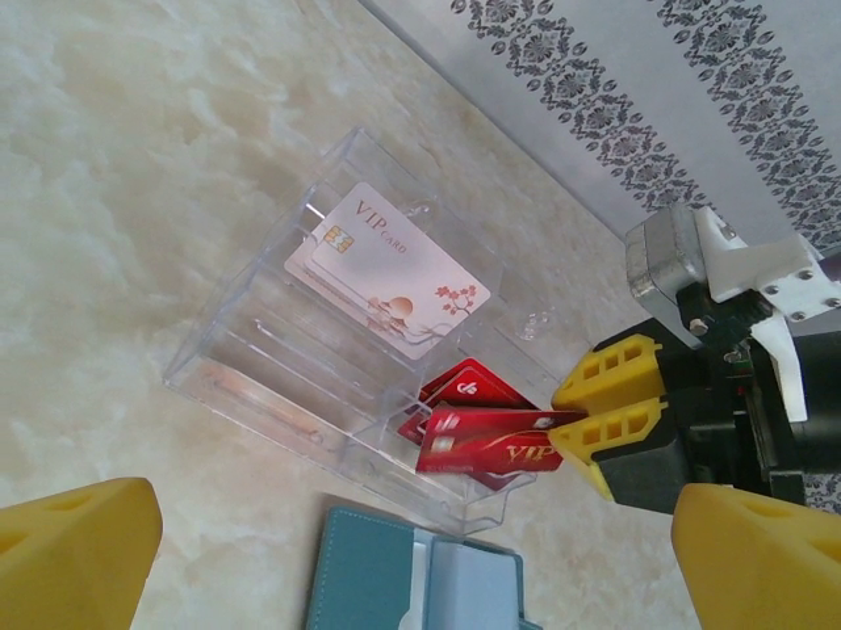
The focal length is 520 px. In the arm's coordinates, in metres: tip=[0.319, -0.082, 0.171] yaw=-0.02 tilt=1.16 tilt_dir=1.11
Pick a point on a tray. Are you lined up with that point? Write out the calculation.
Tray: at (226, 357)
Going straight down, the gripper lands at: (119, 559)
Gap right in the picture ≈ 0.023 m
Gap up in the picture ≈ 0.091 m
Picture right, in the arm's axes = (cos(yaw), sin(yaw)) = (cos(-0.02), sin(-0.02)) = (1.000, -0.020)
Picture up, in the arm's axes = (-sin(yaw), cos(yaw)) = (0.020, 1.000)
Move = gap right × picture right + gap up × picture up = 0.023 × (1.000, -0.020) + 0.091 × (0.020, 1.000) = (0.025, 0.091) m
Goal = tip + move = (0.319, -0.082) + (0.025, 0.091) = (0.344, 0.009) m
Length of the move = √(0.025² + 0.091²) = 0.094 m
Lined up (within 0.02 m)? 0.094 ≥ 0.02, so no
